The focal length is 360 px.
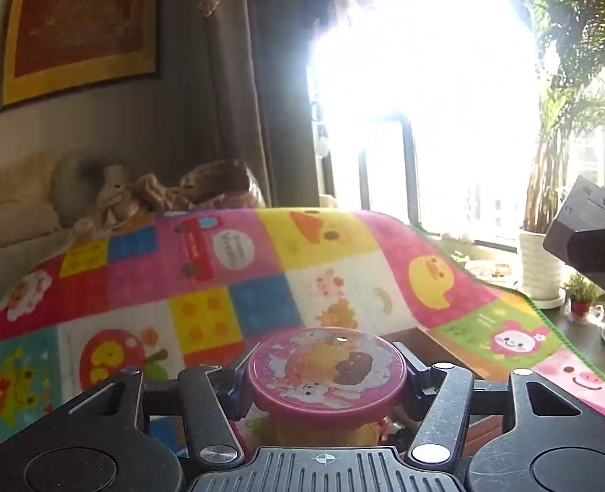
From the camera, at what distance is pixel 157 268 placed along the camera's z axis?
0.575 metres

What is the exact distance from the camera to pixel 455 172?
2.492 metres

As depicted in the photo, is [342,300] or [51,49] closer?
[342,300]

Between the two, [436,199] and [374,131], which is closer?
[436,199]

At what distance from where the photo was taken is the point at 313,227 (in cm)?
69.6

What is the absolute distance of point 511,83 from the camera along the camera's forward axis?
1761 millimetres

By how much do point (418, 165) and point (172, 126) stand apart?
210.1 centimetres

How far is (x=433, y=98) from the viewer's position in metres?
2.456

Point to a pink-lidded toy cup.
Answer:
(327,371)

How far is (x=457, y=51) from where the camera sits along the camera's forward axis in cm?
200.8

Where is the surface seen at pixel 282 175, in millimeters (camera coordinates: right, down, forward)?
(-63, -220, 1117)

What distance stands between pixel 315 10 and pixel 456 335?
228.6 cm

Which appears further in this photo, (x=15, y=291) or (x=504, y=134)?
(x=504, y=134)

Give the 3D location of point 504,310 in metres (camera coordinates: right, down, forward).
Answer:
(0.396, 0.125, 0.621)

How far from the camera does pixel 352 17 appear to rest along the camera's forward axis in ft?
6.950

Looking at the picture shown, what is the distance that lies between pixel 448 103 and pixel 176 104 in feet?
6.350

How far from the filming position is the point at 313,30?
2233 millimetres

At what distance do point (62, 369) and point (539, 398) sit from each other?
22.61 inches

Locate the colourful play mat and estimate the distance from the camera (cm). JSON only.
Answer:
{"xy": [236, 272], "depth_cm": 60.3}
